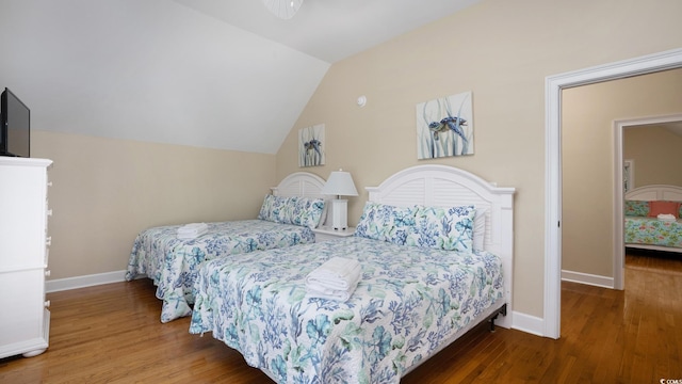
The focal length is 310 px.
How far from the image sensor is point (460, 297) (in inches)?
74.7

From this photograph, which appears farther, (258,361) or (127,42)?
(127,42)

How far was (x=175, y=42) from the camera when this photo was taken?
307cm

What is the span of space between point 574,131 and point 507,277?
252 centimetres

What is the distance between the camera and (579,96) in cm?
373

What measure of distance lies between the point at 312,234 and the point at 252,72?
2126mm

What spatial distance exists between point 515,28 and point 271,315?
9.24ft

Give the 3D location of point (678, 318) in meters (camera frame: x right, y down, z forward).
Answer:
(2.85, 1.07, 2.59)

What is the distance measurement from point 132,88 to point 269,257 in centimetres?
261

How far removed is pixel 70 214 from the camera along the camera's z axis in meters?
3.43

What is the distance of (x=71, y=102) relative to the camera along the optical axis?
316 cm

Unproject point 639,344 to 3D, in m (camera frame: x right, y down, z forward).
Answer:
(2.13, 1.08, 2.19)

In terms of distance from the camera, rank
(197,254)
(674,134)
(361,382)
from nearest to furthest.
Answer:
(361,382), (197,254), (674,134)

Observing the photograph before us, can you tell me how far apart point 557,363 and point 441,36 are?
2.82 metres

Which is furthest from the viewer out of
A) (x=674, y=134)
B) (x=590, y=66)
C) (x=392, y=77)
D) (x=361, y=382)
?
(x=674, y=134)

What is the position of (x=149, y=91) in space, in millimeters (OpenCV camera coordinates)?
(-2134, -1123, 3422)

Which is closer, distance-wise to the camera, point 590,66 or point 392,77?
point 590,66

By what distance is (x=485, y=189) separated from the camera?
8.53 feet

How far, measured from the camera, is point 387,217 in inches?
114

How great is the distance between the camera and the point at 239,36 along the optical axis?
329 centimetres

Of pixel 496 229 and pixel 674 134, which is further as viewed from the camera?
pixel 674 134

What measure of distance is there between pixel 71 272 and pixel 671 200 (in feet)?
30.0

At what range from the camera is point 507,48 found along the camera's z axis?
2562mm
